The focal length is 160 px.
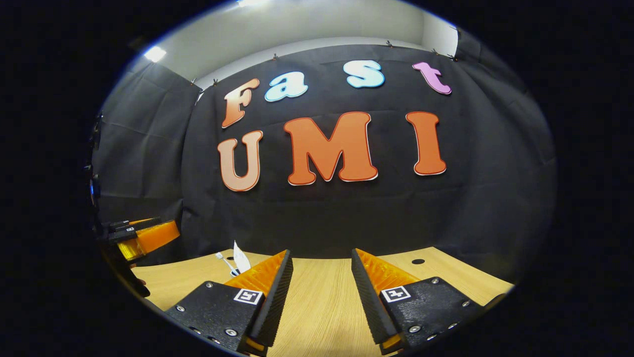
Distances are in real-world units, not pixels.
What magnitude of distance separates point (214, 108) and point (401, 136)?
0.877 metres

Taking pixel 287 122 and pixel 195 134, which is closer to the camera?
pixel 287 122

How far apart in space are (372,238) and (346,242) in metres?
0.096

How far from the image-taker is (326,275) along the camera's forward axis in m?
0.455

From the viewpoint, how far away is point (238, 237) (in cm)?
61.1

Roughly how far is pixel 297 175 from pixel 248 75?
0.678 m

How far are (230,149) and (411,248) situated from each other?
878 millimetres

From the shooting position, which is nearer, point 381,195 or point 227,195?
point 381,195

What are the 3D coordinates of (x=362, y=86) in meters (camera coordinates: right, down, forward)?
(0.175, -0.408, 0.509)

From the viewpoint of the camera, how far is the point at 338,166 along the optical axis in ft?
1.718

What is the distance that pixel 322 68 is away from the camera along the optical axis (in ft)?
1.774

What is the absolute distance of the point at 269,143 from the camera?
0.570 m

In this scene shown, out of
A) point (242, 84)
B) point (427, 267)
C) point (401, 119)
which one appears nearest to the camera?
point (427, 267)

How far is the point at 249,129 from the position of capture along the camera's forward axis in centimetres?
59.3

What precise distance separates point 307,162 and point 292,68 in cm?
52.8

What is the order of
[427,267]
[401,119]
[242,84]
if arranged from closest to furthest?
[427,267], [401,119], [242,84]

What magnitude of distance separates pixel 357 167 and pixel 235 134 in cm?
53.1

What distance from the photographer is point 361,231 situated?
517 mm

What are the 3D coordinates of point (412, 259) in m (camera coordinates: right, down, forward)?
(0.339, 0.320, 0.420)

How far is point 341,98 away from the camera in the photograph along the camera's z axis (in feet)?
1.709

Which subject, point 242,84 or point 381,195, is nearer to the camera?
point 381,195

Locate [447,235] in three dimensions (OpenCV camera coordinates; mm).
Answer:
(531, 256, 443)

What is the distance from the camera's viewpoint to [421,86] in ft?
1.507
